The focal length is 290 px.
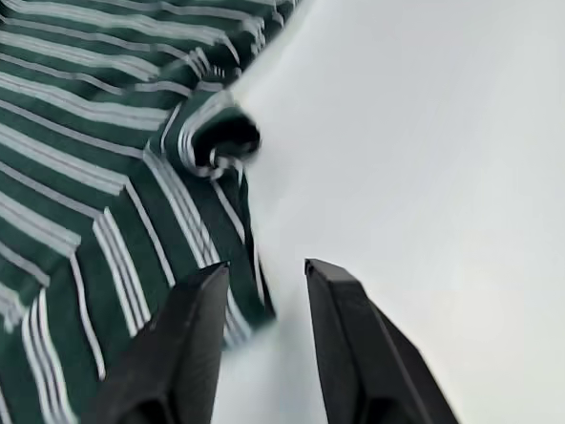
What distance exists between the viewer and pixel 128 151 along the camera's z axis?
0.184 meters

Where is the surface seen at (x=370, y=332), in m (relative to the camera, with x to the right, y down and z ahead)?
(0.019, 0.026, 0.060)

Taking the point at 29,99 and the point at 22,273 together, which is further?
the point at 29,99

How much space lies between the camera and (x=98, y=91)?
21.2 cm

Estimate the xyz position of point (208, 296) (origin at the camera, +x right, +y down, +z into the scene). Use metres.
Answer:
(-0.020, 0.022, 0.075)

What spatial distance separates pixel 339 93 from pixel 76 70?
0.203 m

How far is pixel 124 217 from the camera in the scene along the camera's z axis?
0.156 metres

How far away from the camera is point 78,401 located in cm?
12.7

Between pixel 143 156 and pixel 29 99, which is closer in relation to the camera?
pixel 143 156

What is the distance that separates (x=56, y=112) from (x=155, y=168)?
0.383 feet

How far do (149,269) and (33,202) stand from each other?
0.347 ft

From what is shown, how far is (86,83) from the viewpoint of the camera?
21.8cm

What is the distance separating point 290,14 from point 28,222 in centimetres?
22.0

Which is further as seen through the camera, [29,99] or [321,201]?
[29,99]

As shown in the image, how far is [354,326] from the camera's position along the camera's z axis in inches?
2.42

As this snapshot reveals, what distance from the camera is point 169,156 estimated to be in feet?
0.514

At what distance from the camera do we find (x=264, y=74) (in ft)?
0.652

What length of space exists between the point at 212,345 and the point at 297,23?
0.215m

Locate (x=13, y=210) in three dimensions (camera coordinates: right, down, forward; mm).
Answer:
(-174, -1, 184)

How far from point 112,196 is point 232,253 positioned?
0.280ft

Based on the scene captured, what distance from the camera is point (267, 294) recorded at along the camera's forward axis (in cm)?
13.7
